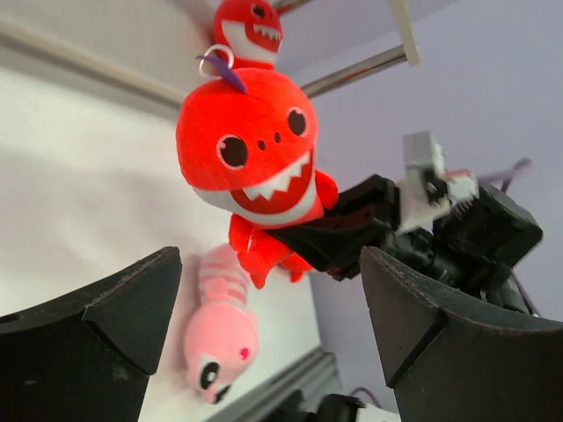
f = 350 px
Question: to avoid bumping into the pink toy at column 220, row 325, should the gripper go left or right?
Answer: Right.

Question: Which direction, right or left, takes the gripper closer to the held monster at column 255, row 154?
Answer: Left.

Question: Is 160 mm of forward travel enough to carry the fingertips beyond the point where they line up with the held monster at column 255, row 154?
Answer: Yes.

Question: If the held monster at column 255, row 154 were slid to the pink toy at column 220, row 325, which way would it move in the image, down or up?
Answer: Down.

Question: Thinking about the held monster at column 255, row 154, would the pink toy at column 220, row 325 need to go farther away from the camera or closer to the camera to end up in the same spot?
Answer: Closer.

